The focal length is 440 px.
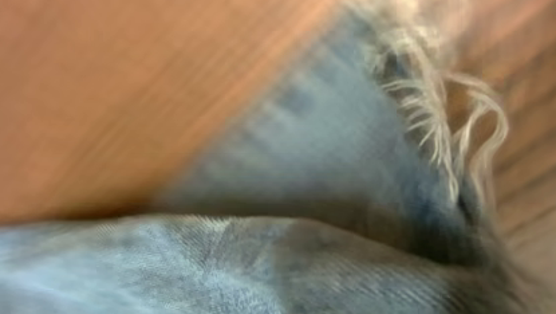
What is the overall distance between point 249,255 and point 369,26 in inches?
3.56

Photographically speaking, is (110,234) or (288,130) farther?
(110,234)

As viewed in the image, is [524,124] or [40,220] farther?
[40,220]

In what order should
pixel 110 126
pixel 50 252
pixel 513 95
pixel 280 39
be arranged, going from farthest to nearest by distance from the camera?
pixel 50 252 → pixel 110 126 → pixel 280 39 → pixel 513 95

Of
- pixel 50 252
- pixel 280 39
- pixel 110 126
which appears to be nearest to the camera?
pixel 280 39

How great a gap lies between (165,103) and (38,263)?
0.116 meters

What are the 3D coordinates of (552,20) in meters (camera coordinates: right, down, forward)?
(0.073, -0.036, 0.113)

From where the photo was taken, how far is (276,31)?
0.147 meters

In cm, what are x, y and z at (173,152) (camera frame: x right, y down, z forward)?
(-4.1, -0.2, 17.8)

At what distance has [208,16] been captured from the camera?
0.510ft

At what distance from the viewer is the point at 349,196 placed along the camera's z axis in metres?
0.152

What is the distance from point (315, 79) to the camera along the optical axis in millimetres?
145

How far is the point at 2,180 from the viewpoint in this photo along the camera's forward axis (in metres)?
0.228

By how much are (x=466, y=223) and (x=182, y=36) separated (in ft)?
0.385

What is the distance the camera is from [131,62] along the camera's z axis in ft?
0.572

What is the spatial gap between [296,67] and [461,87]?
53 mm

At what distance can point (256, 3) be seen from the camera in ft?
0.482

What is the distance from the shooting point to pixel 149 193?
189mm

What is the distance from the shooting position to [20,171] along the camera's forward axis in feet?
0.722

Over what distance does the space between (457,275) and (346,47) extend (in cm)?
8.2

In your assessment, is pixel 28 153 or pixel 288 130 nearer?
pixel 288 130

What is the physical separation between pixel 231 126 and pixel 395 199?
0.065m

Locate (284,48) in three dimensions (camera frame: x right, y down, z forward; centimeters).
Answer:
(0.3, -3.6, 14.7)
